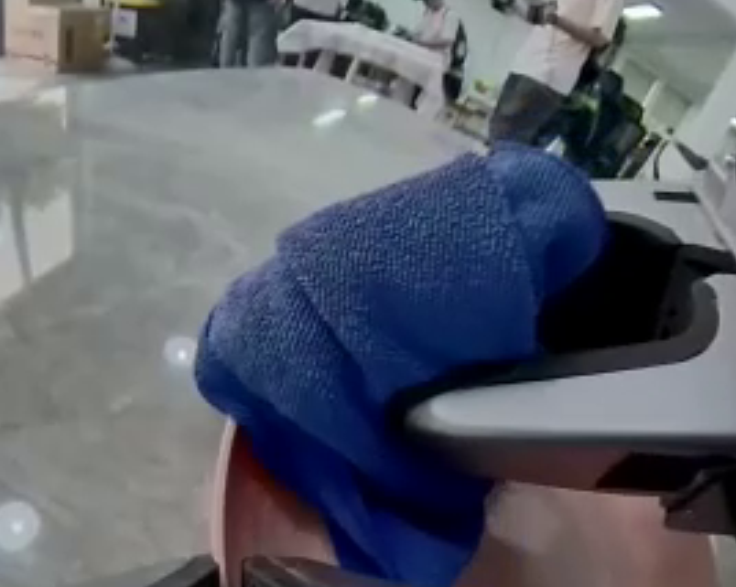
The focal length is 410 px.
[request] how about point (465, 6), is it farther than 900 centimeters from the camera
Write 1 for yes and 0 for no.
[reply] 0
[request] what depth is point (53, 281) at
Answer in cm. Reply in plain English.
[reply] The camera is separated from point (53, 281) by 15.6 centimeters.
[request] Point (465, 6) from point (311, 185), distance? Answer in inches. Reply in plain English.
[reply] distance from point (465, 6) to point (311, 185) is roughly 167.8 inches
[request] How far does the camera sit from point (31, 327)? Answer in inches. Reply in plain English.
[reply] Point (31, 327) lies at roughly 5.2 inches from the camera.
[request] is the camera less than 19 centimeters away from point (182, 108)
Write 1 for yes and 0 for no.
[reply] 0
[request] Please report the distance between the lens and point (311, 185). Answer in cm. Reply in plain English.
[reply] The distance between the lens and point (311, 185) is 33.4 centimeters.
